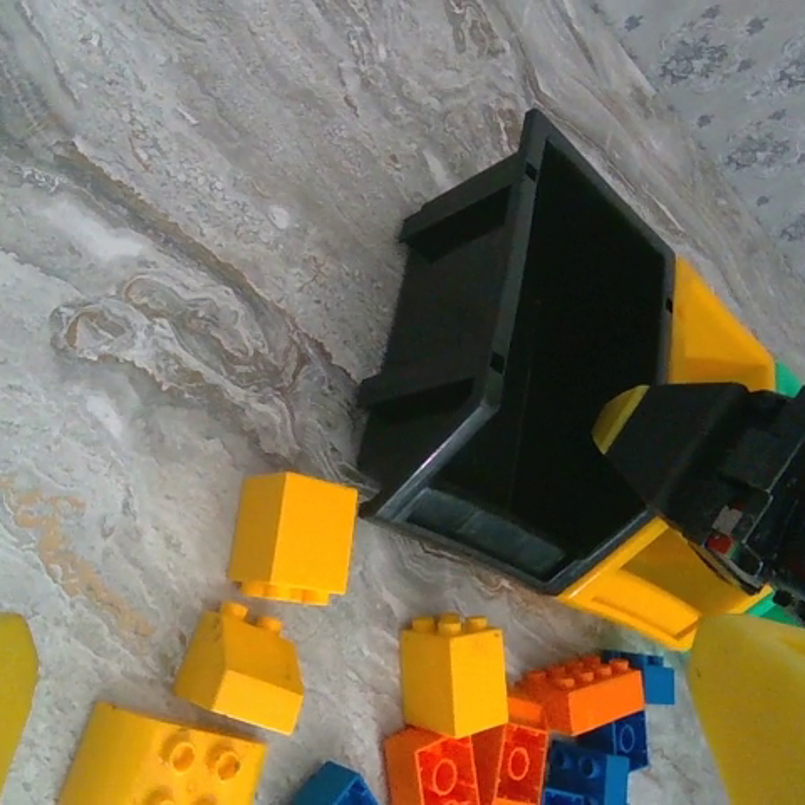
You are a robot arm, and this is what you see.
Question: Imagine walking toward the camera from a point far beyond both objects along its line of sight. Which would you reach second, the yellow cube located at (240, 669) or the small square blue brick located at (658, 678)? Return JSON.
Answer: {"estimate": "the yellow cube"}

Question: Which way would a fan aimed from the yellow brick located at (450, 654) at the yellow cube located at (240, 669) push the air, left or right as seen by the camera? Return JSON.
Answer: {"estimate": "left"}

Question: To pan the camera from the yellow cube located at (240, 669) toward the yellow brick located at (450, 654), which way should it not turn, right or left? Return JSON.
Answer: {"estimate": "left"}

